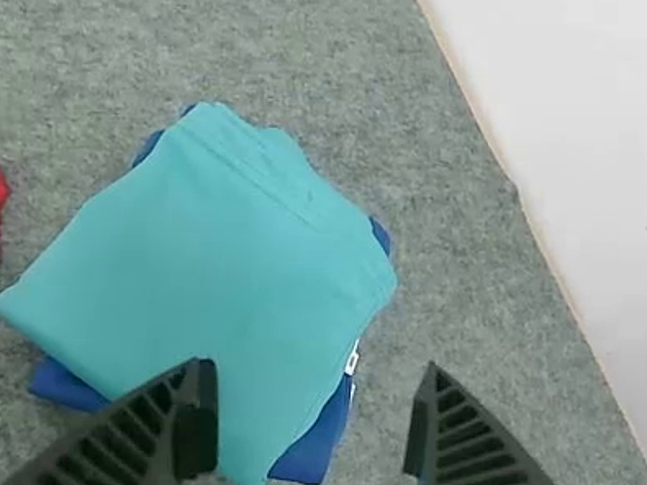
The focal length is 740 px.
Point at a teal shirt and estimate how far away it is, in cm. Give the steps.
Pixel: (202, 251)
Edges: (102, 190), (335, 379)
Size in pixels = √((335 − 102)² + (379 − 190)²) = 300 px
Physical size ≈ 13.8 cm
Distance from the camera = focal length × physical size / size in pixels = 740 × 13.8 / 300 = 34.0 cm
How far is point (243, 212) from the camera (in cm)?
36.1
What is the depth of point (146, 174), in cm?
35.3
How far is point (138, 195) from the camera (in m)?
0.346
